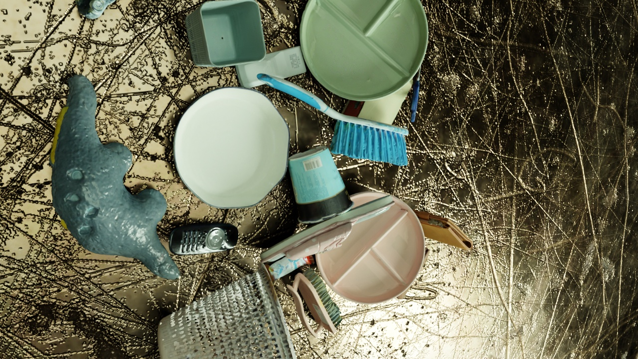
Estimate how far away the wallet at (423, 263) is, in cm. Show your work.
Edge pixels: (428, 248), (400, 299)
True span ≈ 12.7 cm
Span in pixels = √((428 - 400)² + (299 - 248)²) = 58 px
Focal length ≈ 460 px
Distance = focal length × true span / span in pixels = 460 × 12.7 / 58 = 100.7 cm
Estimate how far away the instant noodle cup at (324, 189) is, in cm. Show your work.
Edge pixels: (306, 150), (329, 218)
True span ≈ 13.3 cm
Span in pixels = √((329 - 306)² + (218 - 150)²) = 72 px
Distance = focal length × true span / span in pixels = 460 × 13.3 / 72 = 85.0 cm
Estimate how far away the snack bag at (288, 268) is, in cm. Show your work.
Edge pixels: (270, 274), (313, 256)
True span ≈ 9.0 cm
Span in pixels = √((313 - 270)² + (274 - 256)²) = 47 px
Distance = focal length × true span / span in pixels = 460 × 9.0 / 47 = 88.1 cm
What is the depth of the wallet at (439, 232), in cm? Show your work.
Edge pixels: (414, 210), (472, 248)
True span ≈ 15.1 cm
Span in pixels = √((472 - 414)² + (248 - 210)²) = 69 px
Distance = focal length × true span / span in pixels = 460 × 15.1 / 69 = 100.7 cm
